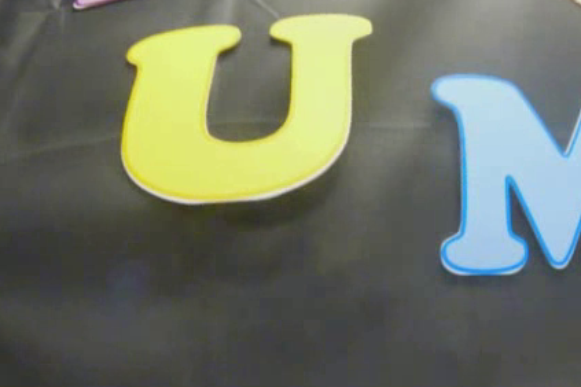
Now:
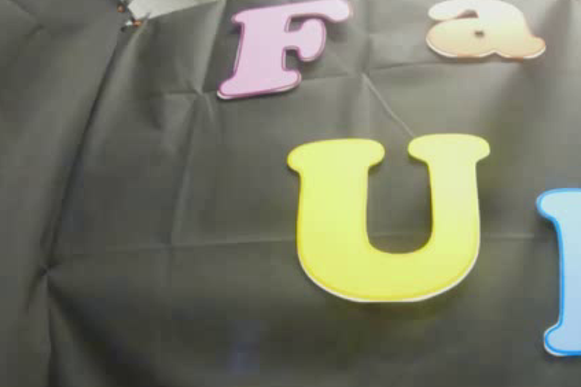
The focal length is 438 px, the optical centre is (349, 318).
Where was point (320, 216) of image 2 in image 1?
[153, 107]
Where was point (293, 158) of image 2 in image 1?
[133, 51]
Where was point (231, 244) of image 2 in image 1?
[52, 152]
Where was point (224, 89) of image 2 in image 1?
[81, 0]
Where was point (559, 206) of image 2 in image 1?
[461, 93]
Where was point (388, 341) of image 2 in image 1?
[229, 258]
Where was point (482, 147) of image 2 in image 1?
[363, 26]
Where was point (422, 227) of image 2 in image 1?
[277, 111]
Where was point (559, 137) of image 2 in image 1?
[467, 31]
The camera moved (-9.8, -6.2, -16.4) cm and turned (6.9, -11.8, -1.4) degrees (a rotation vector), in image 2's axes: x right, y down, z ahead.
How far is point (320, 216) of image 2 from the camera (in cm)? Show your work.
Match in image 1: (153, 107)
Lens distortion: too large to triangulate
Depth by eye ≈ 72.9 cm
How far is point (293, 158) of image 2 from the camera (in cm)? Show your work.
Match in image 1: (133, 51)
Lens distortion: too large to triangulate
Depth by eye ≈ 76.0 cm
